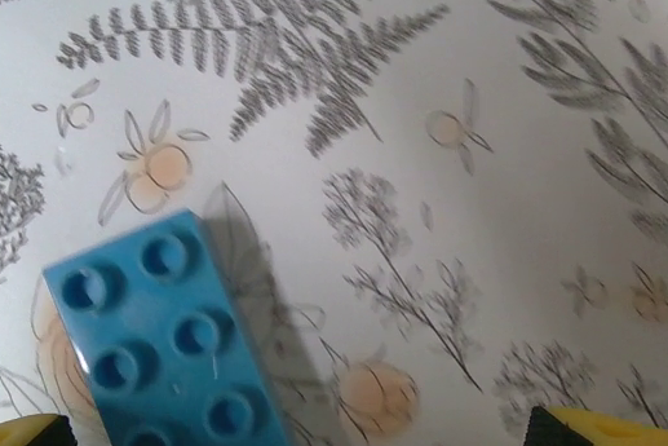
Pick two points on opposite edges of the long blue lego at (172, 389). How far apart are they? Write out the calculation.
Real size: about 3.2 cm
Endpoints: (102, 419), (255, 356)
Apparent size = sqrt((255 - 102)^2 + (419 - 356)^2) = 165 px
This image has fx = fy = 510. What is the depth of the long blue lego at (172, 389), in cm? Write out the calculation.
Depth = focal length * real size / apparent size = 510 * 3.2 / 165 = 9.9 cm
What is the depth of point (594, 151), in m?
0.121
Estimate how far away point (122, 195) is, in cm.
11.8
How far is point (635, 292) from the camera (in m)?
0.119
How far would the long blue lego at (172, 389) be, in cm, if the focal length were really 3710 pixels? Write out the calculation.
Depth = focal length * real size / apparent size = 3710 * 3.2 / 165 = 72.0 cm
